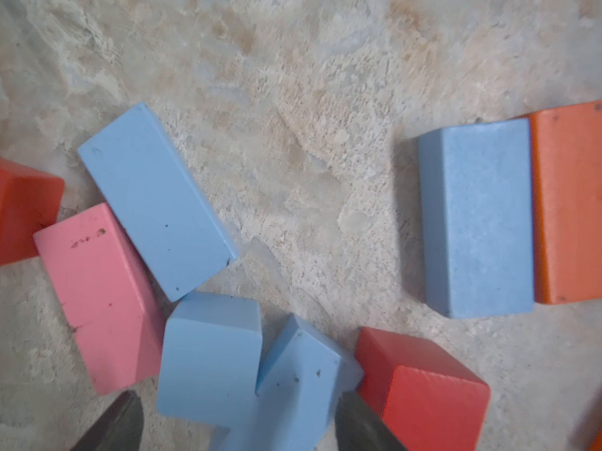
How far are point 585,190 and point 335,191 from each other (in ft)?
0.25

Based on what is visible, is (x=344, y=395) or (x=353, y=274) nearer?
(x=344, y=395)

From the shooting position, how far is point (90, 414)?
0.384 feet

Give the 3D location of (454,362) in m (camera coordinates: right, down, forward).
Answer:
(0.048, 0.042, 0.117)

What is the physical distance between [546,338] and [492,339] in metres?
0.02

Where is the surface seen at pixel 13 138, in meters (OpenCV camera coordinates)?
(-0.109, -0.031, 0.104)

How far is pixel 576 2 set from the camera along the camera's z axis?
13.2 cm

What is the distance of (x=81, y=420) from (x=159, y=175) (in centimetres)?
9.9

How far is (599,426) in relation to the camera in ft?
0.48

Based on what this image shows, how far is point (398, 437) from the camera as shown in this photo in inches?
4.17

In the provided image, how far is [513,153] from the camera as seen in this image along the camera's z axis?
0.12 metres

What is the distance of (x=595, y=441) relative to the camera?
14.6 cm

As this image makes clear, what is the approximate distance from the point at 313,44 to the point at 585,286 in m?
0.12

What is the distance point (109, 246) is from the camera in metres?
0.10

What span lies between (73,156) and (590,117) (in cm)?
17.6

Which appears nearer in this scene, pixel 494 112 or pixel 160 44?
pixel 160 44

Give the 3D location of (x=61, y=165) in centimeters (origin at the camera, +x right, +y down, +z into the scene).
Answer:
(-9.1, -2.1, 10.7)

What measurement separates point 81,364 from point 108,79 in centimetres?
10.4

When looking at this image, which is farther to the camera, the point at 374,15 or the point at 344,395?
the point at 374,15

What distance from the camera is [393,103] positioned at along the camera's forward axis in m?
0.12

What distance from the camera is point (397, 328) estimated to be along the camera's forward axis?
0.13 meters
